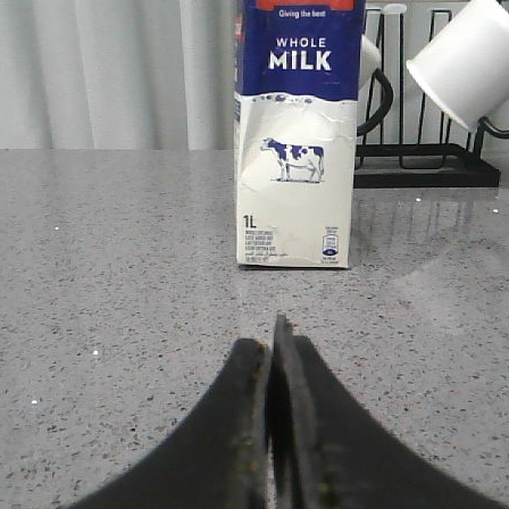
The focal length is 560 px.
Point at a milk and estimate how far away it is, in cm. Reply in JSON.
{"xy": [297, 46], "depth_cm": 31.6}
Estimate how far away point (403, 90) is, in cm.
68.9
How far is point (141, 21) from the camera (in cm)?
65.5
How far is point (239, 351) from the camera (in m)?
0.111
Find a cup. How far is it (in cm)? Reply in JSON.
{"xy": [481, 57], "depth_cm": 47.1}
